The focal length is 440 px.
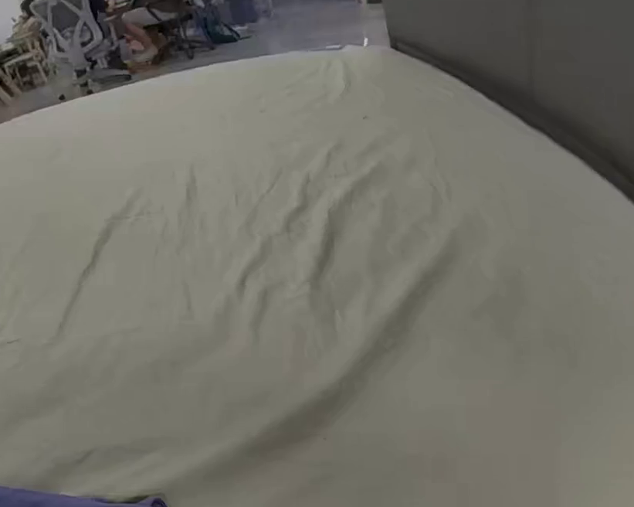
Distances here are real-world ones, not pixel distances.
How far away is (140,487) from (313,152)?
0.552 metres

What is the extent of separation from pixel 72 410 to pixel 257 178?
0.416m

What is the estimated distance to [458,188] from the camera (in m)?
0.588

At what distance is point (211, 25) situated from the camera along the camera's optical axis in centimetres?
436.2

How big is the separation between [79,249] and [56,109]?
3.175 feet

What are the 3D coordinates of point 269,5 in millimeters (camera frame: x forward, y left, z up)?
(5803, 411, 3552)

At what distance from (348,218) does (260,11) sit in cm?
616.2

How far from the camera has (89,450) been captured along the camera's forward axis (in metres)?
0.280

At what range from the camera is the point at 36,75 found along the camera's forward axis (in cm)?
457.0

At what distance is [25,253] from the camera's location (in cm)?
51.4

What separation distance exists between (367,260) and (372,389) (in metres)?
0.163

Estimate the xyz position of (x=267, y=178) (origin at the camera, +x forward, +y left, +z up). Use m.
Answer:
(0.625, 0.066, 0.106)

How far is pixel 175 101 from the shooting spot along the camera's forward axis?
101.7 cm

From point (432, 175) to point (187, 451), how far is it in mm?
493

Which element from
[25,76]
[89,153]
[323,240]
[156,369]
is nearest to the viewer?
[156,369]

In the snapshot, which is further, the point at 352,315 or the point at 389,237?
the point at 389,237

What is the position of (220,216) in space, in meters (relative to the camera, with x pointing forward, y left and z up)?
(0.550, 0.120, 0.049)

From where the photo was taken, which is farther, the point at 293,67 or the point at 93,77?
the point at 93,77

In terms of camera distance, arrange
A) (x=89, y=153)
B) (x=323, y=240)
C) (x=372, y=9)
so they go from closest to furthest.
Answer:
1. (x=323, y=240)
2. (x=89, y=153)
3. (x=372, y=9)

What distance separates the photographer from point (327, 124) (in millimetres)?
796

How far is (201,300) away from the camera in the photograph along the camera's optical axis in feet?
1.383

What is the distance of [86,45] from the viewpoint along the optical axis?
3179 millimetres

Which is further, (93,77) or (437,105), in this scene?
(93,77)
